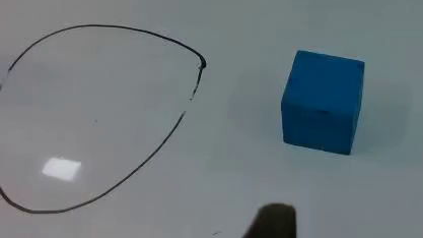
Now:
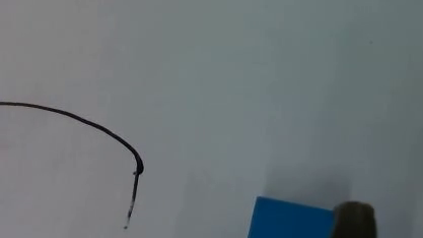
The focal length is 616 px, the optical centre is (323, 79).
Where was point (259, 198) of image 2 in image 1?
[299, 51]
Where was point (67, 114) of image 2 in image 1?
[146, 32]
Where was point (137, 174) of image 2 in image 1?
[201, 68]
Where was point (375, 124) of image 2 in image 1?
[382, 45]
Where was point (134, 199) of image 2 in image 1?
[198, 83]
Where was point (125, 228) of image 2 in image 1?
[190, 99]
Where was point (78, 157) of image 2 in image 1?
[154, 57]
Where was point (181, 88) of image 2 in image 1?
[234, 20]
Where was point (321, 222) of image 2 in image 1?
[345, 65]
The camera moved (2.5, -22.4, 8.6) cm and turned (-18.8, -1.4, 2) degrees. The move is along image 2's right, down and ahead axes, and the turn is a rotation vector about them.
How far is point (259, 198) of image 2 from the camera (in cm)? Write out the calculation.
Match in image 1: (299, 51)
Lens distortion: small
Corrected for the turn = (299, 51) rotated by (18.8, 1.4, -2) degrees = (308, -162)
Shift in y = -162 − 198 = -360 px
Pixels from centre = -162 − 79 = -241 px
Depth = (focal length × move down − pixels from centre × move ahead) ÷ shift = (616 × (-22.4) − (-241) × 8.6) ÷ (-360) = (-13798.4 − (-2072.6)) ÷ (-360) = -11725.8 ÷ (-360) = 32.6 cm
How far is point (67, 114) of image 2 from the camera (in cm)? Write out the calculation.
Match in image 1: (146, 32)
Lens distortion: small
Corrected for the turn = (146, 32) rotated by (18.8, 1.4, -2) degrees = (143, -177)
Shift in y = -177 − 114 = -291 px
Pixels from centre = -177 − 79 = -256 px
Depth = (focal length × move down − pixels from centre × move ahead) ÷ shift = (616 × (-22.4) − (-256) × 8.6) ÷ (-291) = (-13798.4 − (-2201.6)) ÷ (-291) = -11596.8 ÷ (-291) = 39.9 cm
